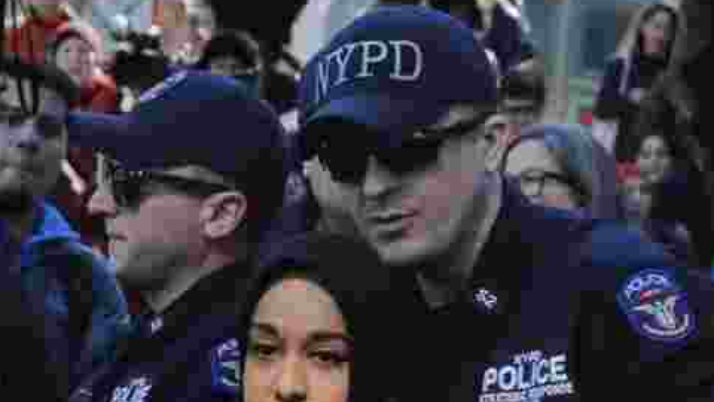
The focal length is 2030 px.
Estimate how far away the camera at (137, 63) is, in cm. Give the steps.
Endpoints: (135, 31), (135, 96)
Real size: about 30.2 cm
Size in pixels = 96 - 31 = 65 px
Distance = focal length * real size / size in pixels = 2030 * 30.2 / 65 = 943.2 cm
